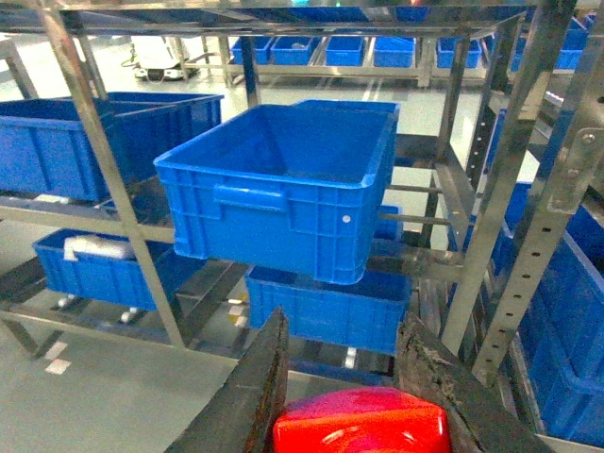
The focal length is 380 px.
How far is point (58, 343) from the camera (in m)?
1.397
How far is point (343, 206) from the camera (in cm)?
50.8
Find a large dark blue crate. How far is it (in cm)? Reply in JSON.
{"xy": [111, 280], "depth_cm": 112.8}
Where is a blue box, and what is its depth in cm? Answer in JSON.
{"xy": [267, 191], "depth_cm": 51.7}
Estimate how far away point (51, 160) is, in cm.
81.6
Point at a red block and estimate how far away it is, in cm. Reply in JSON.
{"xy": [370, 419], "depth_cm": 6.6}
